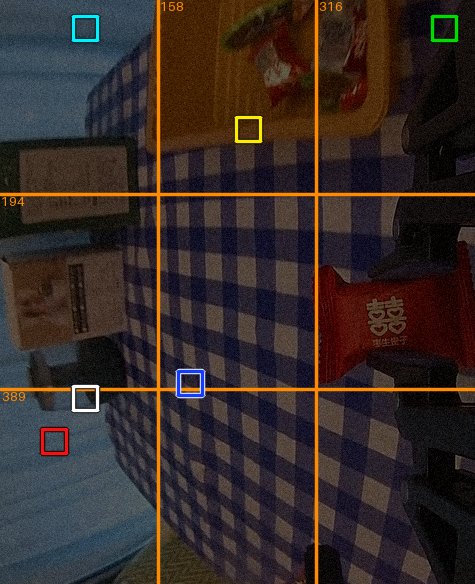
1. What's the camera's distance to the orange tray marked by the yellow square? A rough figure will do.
11 inches
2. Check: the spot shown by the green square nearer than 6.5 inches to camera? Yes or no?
no
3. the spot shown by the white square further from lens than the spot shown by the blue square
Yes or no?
yes
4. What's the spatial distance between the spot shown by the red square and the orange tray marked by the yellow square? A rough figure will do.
41 inches
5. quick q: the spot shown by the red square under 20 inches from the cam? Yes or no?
no
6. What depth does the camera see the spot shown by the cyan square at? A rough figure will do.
28 inches
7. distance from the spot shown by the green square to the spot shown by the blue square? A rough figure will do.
18 inches
